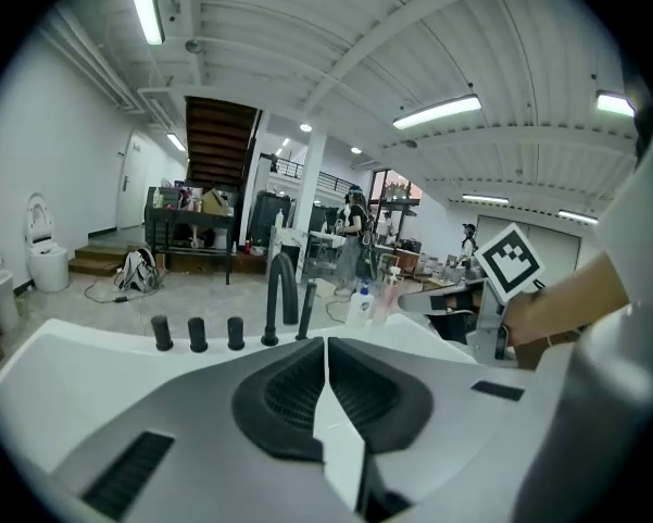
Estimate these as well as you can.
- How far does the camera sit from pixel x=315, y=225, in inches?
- Roughly 119.9 inches.
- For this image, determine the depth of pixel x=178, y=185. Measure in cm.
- 195.1 centimeters, roughly.
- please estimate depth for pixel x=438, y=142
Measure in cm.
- Estimated at 203.6 centimeters.
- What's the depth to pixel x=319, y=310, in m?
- The depth is 1.859 meters.
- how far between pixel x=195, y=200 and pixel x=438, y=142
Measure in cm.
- Approximately 378.8 centimeters.
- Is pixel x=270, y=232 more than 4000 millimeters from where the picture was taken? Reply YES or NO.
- NO.
